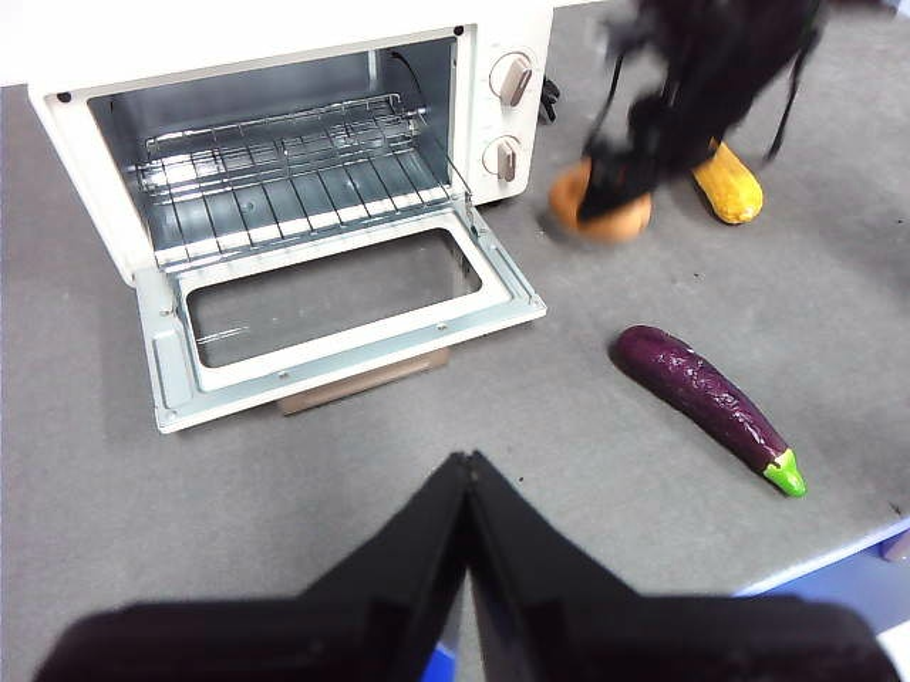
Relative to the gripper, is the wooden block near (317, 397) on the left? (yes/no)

Yes

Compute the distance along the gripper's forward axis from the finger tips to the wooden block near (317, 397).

33.7 centimeters from the fingertips.

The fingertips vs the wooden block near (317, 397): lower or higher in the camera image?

In the camera image, the fingertips appear lower than the wooden block near (317, 397).

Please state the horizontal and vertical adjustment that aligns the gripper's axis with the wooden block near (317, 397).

It's 11.3 centimeters left and 13.9 centimeters down.

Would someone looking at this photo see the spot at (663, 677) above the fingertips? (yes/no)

No.

